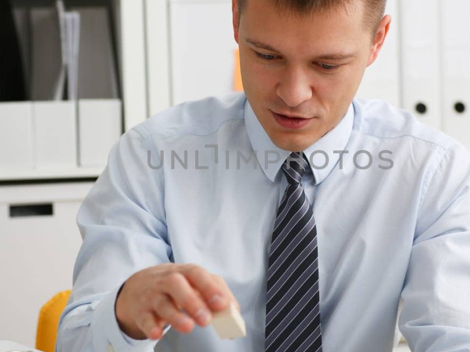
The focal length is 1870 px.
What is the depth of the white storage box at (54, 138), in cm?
308.6
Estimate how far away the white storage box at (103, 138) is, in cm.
309.1
